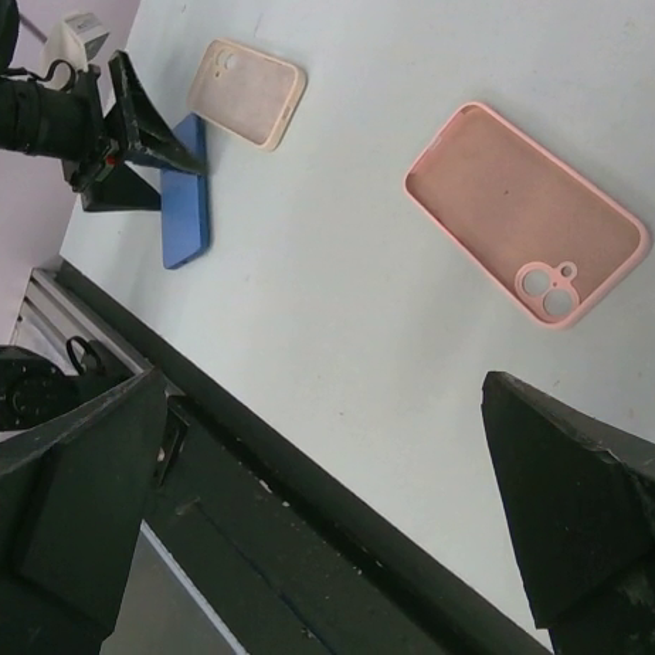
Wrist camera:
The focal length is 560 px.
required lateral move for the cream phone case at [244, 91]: left
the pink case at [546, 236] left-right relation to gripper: right
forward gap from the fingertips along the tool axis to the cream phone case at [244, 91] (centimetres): 41
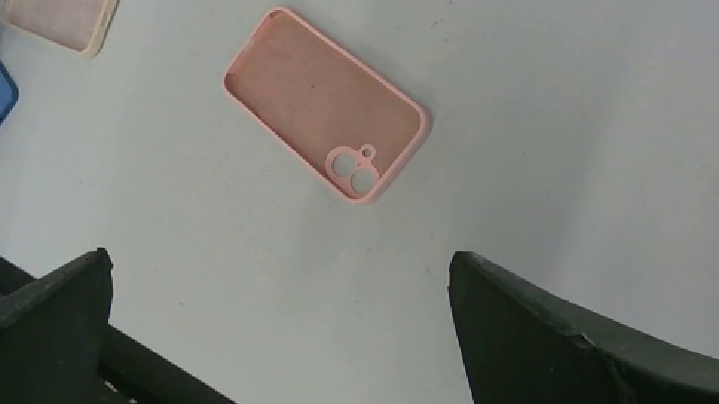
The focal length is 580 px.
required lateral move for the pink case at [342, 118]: right
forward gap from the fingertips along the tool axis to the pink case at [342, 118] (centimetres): 20
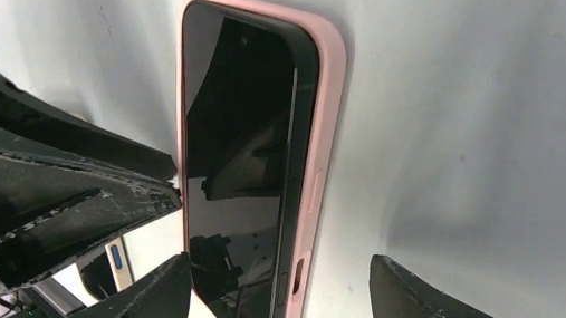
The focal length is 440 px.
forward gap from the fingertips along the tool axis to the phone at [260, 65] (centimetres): 4
